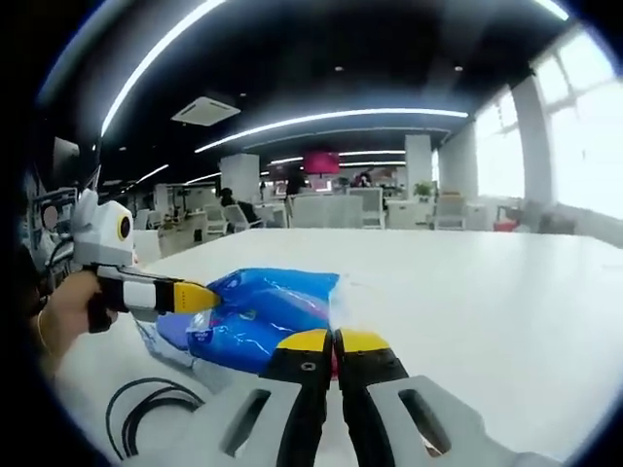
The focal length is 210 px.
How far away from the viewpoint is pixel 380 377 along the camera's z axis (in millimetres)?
62

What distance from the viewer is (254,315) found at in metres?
0.137

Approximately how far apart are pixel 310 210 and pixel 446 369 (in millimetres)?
1250

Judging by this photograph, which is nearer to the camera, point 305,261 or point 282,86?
point 305,261

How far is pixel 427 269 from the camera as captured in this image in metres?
0.452

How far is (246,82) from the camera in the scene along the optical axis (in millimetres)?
2148

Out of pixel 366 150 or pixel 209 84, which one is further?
pixel 366 150

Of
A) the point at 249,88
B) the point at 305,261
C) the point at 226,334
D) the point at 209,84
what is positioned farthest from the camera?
the point at 249,88

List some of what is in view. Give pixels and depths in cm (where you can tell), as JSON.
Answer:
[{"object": "white table", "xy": [506, 292]}, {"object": "black cable", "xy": [139, 412]}, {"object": "blue plastic bag", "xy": [255, 319], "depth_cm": 13.4}]

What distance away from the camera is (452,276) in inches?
15.77

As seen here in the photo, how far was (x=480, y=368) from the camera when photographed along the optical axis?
0.151 m

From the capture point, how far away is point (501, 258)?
0.459m

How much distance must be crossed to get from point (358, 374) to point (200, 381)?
0.213 metres

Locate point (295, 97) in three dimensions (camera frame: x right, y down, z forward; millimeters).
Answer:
(-567, -2302, 2803)

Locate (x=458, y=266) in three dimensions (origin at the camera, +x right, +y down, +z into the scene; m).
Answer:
(0.331, 0.075, 0.451)

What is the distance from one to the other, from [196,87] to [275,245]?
2.817 m

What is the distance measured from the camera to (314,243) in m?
0.756

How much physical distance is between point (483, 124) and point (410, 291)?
4225mm
